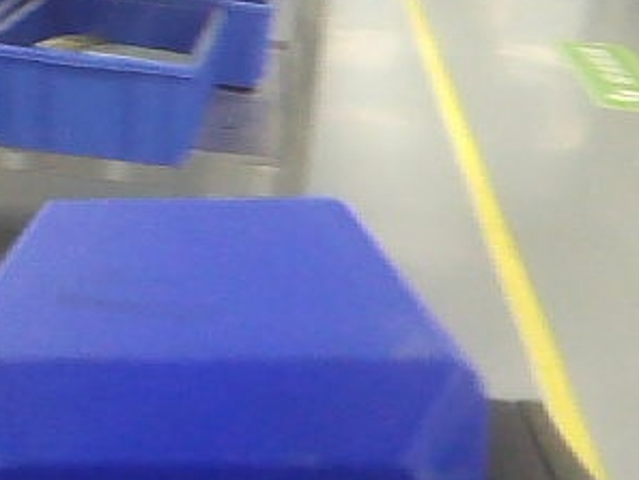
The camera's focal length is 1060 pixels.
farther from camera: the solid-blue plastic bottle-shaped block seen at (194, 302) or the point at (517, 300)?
The point at (517, 300).
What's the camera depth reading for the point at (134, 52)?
1.65m.
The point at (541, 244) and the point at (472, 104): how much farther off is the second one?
0.83m.
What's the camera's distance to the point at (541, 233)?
2.56m.
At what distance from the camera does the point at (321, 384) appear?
0.08m.
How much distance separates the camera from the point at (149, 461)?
0.07m.
